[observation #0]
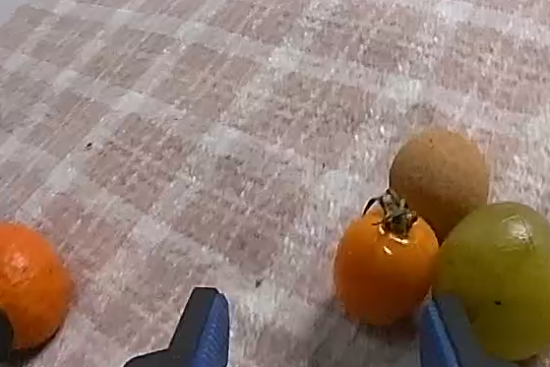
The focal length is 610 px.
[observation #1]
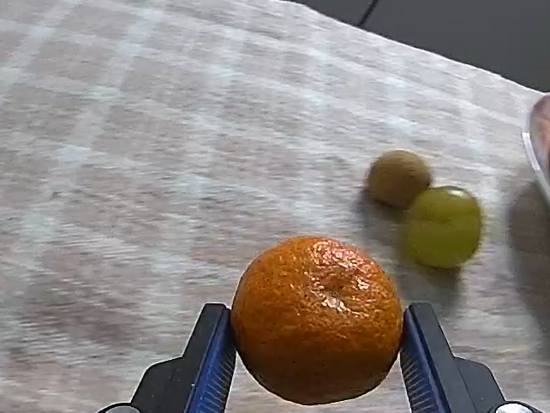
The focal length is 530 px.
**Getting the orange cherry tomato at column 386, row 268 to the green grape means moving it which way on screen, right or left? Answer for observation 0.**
right

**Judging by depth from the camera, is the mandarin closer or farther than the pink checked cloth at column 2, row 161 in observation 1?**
closer

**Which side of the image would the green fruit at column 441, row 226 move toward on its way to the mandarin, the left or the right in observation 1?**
left

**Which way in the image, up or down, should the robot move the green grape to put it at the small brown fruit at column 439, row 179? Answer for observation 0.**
up

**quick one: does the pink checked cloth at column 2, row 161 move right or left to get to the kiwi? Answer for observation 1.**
right

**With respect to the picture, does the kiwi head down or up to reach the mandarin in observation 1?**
down

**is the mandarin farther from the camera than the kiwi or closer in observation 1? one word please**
closer

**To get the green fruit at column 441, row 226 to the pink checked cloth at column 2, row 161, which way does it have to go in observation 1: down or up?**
up

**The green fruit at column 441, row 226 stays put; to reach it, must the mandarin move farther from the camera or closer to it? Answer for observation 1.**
farther

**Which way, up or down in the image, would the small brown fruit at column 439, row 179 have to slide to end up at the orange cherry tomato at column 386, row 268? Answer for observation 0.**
down

